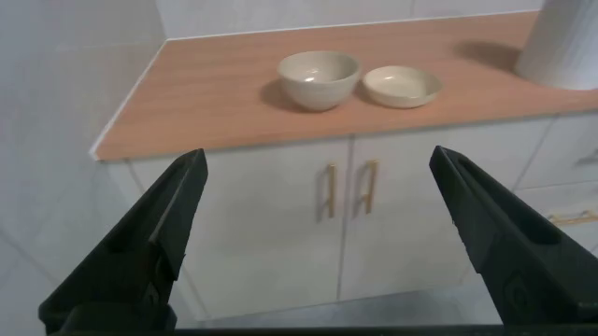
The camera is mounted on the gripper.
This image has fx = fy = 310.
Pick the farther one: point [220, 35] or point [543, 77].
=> Ranking point [220, 35] and point [543, 77] by depth, the farther comes out as point [220, 35].
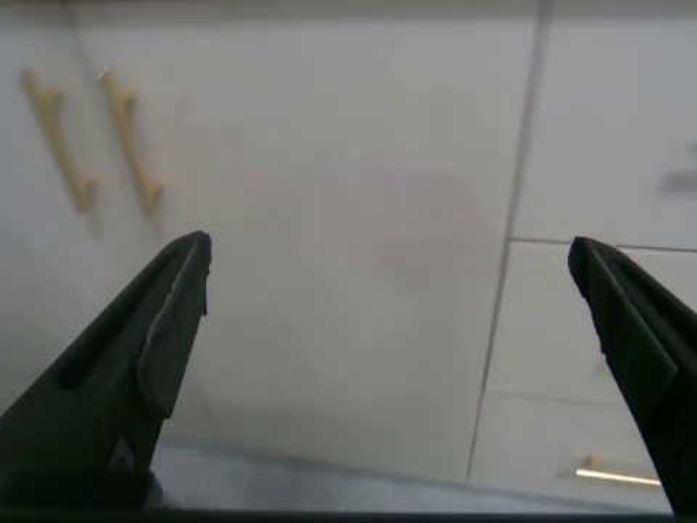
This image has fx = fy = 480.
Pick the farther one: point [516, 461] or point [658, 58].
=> Ranking point [516, 461] and point [658, 58] by depth, the farther comes out as point [516, 461].
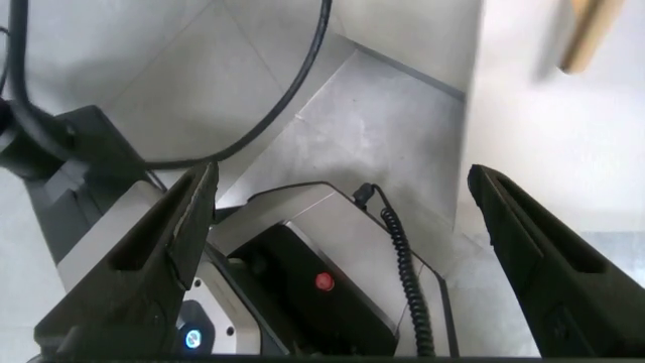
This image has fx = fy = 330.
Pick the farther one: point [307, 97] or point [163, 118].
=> Ranking point [307, 97] and point [163, 118] by depth, the farther comes out as point [307, 97].
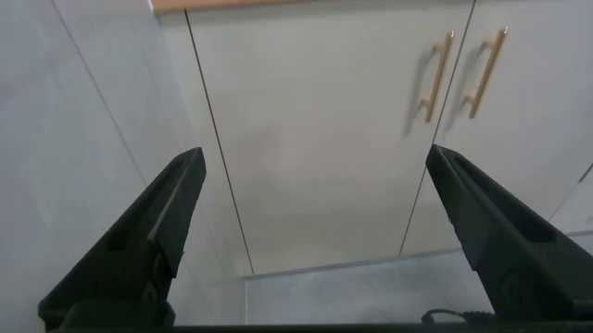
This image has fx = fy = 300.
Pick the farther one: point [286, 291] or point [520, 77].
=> Ranking point [286, 291] and point [520, 77] by depth, the farther comes out as point [286, 291].
